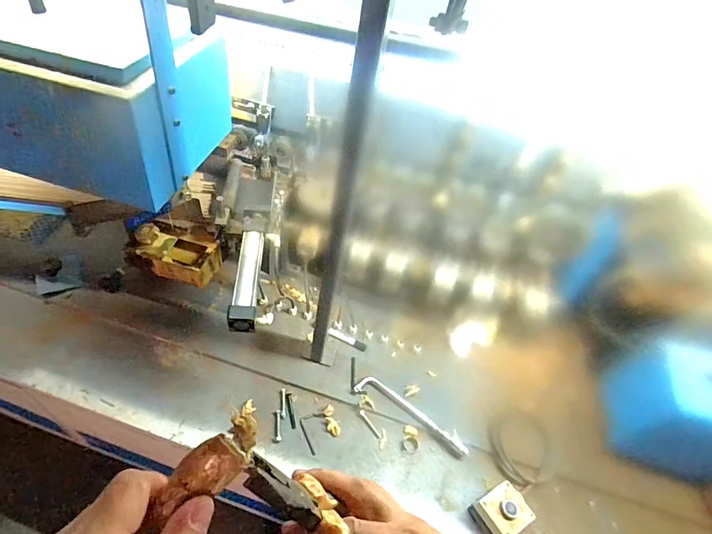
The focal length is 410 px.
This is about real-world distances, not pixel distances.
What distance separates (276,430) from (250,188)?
635 mm

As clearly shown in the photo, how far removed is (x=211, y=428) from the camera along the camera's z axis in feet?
2.735

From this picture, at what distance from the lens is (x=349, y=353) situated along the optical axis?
0.980m

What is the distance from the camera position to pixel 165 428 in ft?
2.665

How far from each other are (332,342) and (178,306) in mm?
396

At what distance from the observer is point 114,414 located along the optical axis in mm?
807

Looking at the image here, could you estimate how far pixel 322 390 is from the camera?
3.047 ft

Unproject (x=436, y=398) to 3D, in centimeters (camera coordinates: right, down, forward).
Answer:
(17.3, 29.3, 94.1)

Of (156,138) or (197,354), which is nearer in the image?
(156,138)

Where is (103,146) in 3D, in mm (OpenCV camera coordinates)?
(-373, -177, 565)

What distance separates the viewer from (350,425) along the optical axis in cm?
88.4

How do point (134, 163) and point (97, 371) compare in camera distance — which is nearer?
point (134, 163)

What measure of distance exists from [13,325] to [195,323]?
44.9 cm

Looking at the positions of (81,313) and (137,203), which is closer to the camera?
(137,203)

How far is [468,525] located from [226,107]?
3.012 feet

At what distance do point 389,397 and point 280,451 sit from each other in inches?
10.45

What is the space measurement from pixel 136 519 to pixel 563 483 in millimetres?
919

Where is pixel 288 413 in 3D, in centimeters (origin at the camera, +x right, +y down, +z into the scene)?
(-15.0, 31.9, 88.0)

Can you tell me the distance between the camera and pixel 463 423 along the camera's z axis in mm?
918

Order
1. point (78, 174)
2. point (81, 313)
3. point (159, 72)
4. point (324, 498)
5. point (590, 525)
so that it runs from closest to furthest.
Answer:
point (324, 498) < point (159, 72) < point (78, 174) < point (590, 525) < point (81, 313)

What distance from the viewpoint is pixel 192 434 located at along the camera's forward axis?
0.815 m

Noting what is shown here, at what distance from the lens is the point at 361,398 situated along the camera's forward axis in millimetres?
917

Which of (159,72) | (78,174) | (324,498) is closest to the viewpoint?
(324,498)
